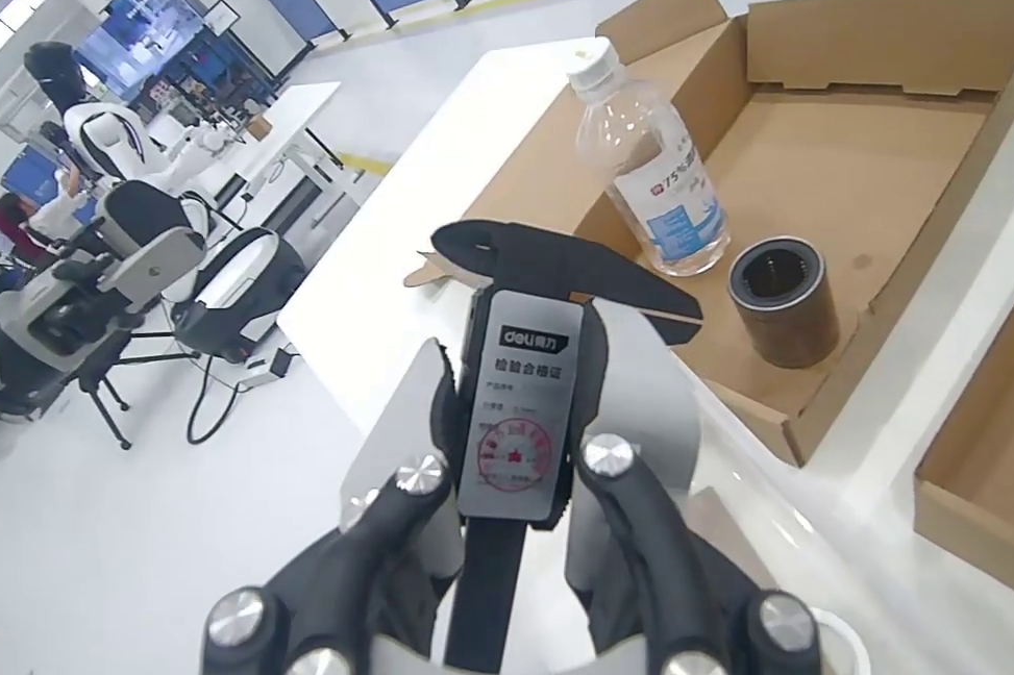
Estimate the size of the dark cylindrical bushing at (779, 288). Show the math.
Real size ≈ 8.2 cm
Opposite edges: (768, 240), (798, 368)
Apparent size = sqrt((798 - 768)^2 + (368 - 240)^2) = 131 px
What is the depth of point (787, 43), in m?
0.40
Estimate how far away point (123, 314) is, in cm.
26.4
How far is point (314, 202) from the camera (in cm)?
319.9
